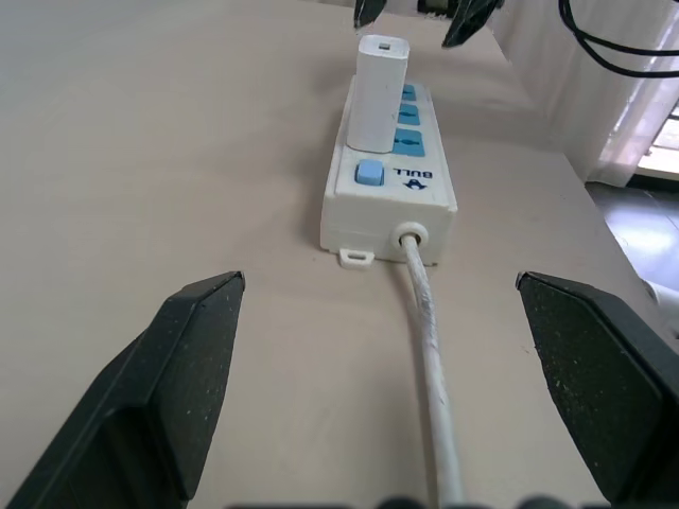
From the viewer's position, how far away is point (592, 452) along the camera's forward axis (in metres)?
0.071

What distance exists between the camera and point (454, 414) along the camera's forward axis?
0.146 meters

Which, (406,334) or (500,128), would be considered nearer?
(406,334)

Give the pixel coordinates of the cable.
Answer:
[431,350]

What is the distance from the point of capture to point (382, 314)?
0.180 metres

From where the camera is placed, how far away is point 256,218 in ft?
0.735

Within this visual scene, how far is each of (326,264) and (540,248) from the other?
0.392ft

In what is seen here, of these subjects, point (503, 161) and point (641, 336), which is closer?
point (641, 336)

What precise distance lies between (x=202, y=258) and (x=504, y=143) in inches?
9.80

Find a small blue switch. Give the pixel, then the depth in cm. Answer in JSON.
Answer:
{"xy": [367, 173], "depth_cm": 18.9}

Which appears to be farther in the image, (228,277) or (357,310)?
(357,310)

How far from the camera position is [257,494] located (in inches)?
4.74

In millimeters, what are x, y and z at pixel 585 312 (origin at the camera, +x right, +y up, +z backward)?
(44, -10, -74)

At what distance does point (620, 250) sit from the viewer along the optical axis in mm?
232

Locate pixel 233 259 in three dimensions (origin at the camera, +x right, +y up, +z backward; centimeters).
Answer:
(-5.0, -0.1, -19.8)

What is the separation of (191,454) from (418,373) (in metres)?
0.105

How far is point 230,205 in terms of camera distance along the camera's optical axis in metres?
0.231

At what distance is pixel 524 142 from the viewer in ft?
1.081

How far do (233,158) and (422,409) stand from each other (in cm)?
19.5
